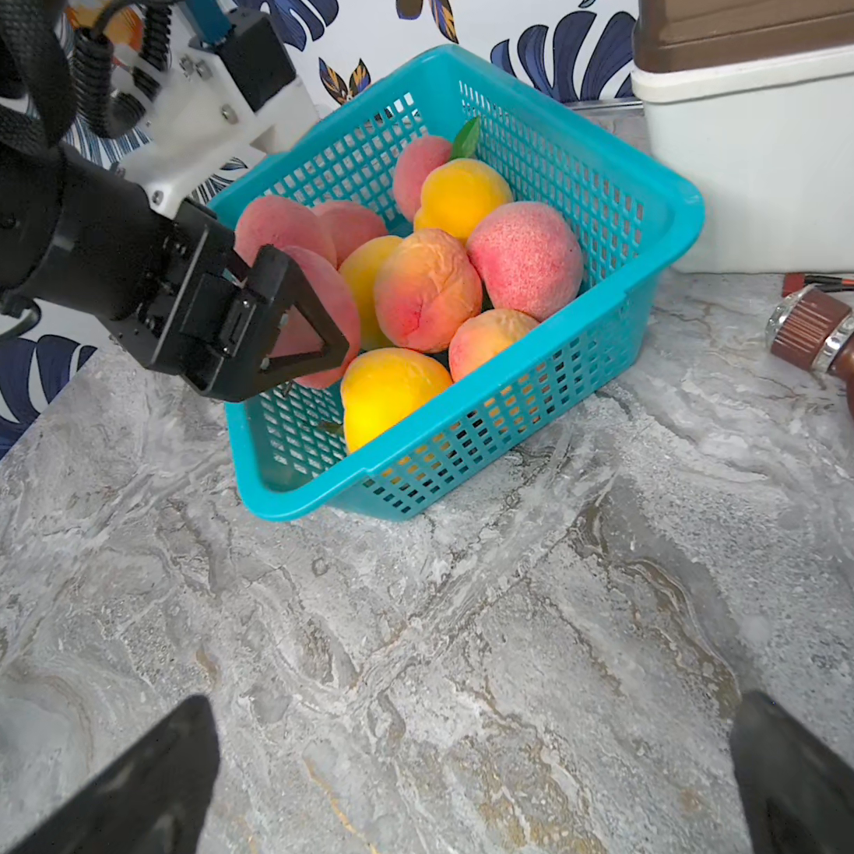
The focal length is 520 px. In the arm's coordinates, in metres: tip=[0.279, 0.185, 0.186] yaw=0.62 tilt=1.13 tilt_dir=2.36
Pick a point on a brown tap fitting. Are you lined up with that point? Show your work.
Brown tap fitting: at (817, 334)
Where the gripper would land if lowered vertically: (612, 797)
Offset right in the picture ≈ 0.136 m
Offset up in the picture ≈ 0.184 m
Picture right, in the arm's axes = (cos(yaw), sin(yaw)) = (cos(0.62), sin(0.62)) = (0.814, 0.581)
Picture up, in the arm's axes = (-sin(yaw), cos(yaw)) = (-0.581, 0.814)
Move = offset right × picture right + offset up × picture up = 0.136 × (0.814, 0.581) + 0.184 × (-0.581, 0.814) = (0.004, 0.229) m
Goal = tip + move = (0.279, 0.185) + (0.004, 0.229) = (0.283, 0.414) m
Length of the move = √(0.004² + 0.229²) = 0.229 m
Lined up (within 0.02 m)? 0.229 ≥ 0.02, so no
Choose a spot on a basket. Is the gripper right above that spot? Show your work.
Basket: at (630, 208)
Where the gripper would land if lowered vertically: (612, 797)
Offset right in the picture ≈ 0.057 m
Offset up in the picture ≈ 0.248 m
Picture right, in the arm's axes = (cos(yaw), sin(yaw)) = (cos(0.62), sin(0.62)) = (0.814, 0.581)
Picture up, in the arm's axes = (-sin(yaw), cos(yaw)) = (-0.581, 0.814)
Move = offset right × picture right + offset up × picture up = 0.057 × (0.814, 0.581) + 0.248 × (-0.581, 0.814) = (-0.098, 0.235) m
Goal = tip + move = (0.279, 0.185) + (-0.098, 0.235) = (0.181, 0.420) m
Length of the move = √((-0.098)² + 0.235²) = 0.255 m
Lined up (within 0.02 m)? 0.255 ≥ 0.02, so no
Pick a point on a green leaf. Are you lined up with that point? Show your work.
Green leaf: at (464, 149)
Where the gripper would land if lowered vertically: (612, 797)
Offset right in the picture ≈ -0.050 m
Offset up in the picture ≈ 0.397 m
Picture right, in the arm's axes = (cos(yaw), sin(yaw)) = (cos(0.62), sin(0.62)) = (0.814, 0.581)
Picture up, in the arm's axes = (-sin(yaw), cos(yaw)) = (-0.581, 0.814)
Move = offset right × picture right + offset up × picture up = -0.050 × (0.814, 0.581) + 0.397 × (-0.581, 0.814) = (-0.271, 0.294) m
Goal = tip + move = (0.279, 0.185) + (-0.271, 0.294) = (0.008, 0.479) m
Length of the move = √((-0.271)² + 0.294²) = 0.400 m
Lined up (within 0.02 m)? 0.400 ≥ 0.02, so no
